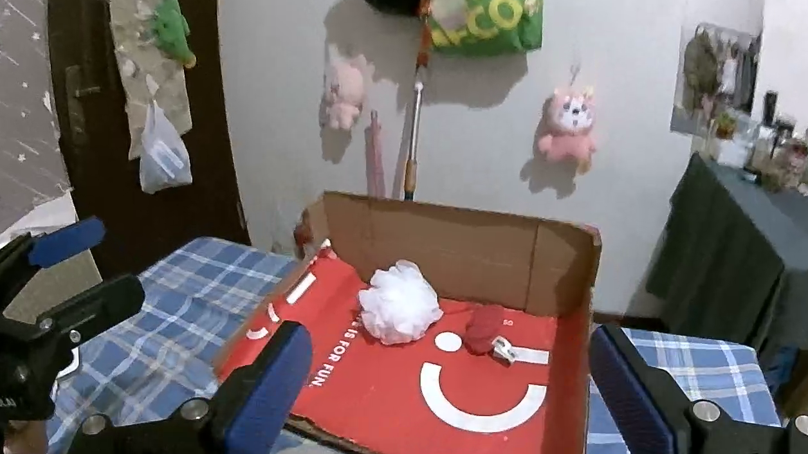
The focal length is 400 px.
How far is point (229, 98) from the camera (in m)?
1.513
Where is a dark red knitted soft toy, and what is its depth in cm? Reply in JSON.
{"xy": [484, 325], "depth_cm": 45.2}
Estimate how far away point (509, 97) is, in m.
1.218
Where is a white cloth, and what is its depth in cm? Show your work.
Position in the image: (399, 307)
Opposite edges: (374, 273), (419, 337)
Apparent span = sqrt((419 - 374)^2 + (337 - 273)^2) = 78 px
Actual span ≈ 9.2 cm
Depth = focal length * actual span / apparent span = 400 * 9.2 / 78 = 47.2 cm
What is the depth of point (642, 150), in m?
1.166
